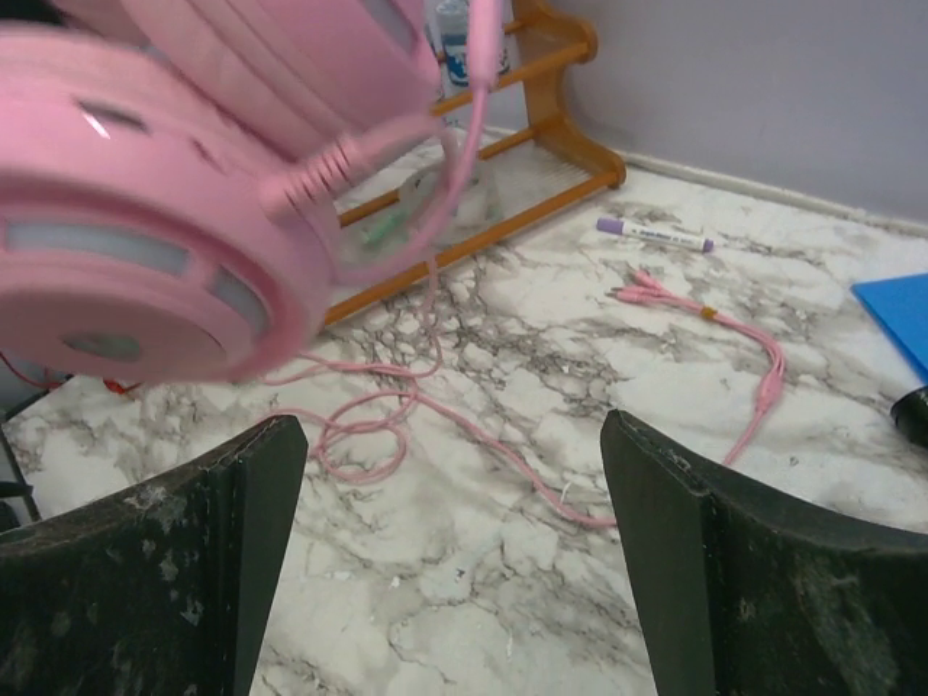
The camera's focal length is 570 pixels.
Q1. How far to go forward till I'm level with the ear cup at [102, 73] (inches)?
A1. about 1.2 in

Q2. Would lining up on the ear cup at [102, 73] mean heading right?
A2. nope

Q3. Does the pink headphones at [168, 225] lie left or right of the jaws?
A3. left

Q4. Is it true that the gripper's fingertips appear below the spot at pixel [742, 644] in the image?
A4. nope

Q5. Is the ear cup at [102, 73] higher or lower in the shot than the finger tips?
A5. higher

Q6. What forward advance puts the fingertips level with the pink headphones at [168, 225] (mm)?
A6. about 12 mm

